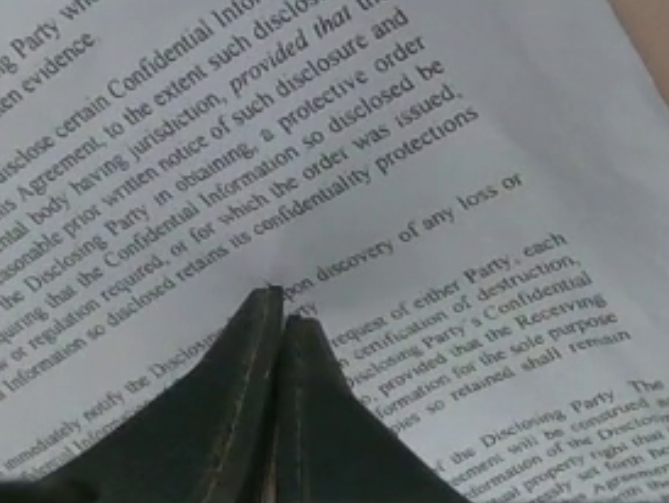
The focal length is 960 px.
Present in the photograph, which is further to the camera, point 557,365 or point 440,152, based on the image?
point 557,365

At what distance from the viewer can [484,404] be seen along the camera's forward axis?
6.72 inches

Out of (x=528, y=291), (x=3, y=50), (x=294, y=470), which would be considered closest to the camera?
(x=294, y=470)

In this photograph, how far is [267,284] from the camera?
15.7cm

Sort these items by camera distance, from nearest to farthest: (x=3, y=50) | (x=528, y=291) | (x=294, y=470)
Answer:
1. (x=294, y=470)
2. (x=3, y=50)
3. (x=528, y=291)

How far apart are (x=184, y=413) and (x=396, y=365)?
69 mm

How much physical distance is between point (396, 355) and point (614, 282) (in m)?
0.04

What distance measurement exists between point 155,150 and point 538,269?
63 mm

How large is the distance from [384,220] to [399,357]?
0.089 feet

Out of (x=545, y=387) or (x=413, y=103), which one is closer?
(x=413, y=103)

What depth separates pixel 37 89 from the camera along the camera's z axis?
138 millimetres

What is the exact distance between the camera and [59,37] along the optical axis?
134mm

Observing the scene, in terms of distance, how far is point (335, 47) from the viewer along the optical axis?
135mm

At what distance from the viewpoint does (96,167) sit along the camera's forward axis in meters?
0.14

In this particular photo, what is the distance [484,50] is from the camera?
0.13 metres

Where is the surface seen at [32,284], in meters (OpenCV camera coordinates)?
(-0.049, 0.005, 0.156)

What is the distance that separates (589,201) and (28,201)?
0.284 ft

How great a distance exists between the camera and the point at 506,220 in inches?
5.87

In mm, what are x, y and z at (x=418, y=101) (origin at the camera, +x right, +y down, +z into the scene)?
(12, -22, 139)

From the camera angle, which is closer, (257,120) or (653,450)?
(257,120)

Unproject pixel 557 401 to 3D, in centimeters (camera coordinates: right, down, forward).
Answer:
(3.9, 2.6, 16.9)

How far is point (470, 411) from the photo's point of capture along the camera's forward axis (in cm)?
17.2

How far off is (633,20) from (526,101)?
0.02 metres
